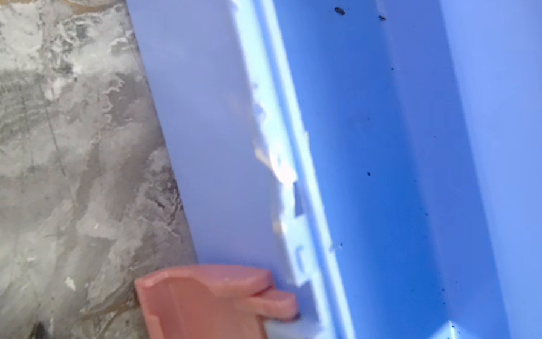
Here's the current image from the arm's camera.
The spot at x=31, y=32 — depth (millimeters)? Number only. 121
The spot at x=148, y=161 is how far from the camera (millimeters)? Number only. 139
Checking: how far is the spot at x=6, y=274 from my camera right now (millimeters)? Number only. 112
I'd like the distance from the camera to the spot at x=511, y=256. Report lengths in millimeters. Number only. 96
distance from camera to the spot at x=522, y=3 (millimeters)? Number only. 81
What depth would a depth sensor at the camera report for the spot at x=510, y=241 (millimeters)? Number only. 95
